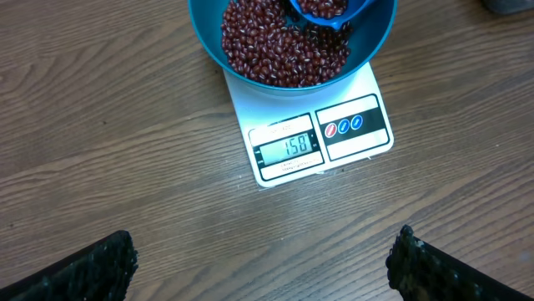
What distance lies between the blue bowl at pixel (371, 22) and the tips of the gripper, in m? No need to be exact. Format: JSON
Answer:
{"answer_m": 0.22}
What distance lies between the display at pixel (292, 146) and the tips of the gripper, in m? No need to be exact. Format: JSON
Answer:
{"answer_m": 0.19}
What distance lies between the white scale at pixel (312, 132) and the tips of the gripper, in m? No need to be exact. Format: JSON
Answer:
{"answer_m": 0.20}
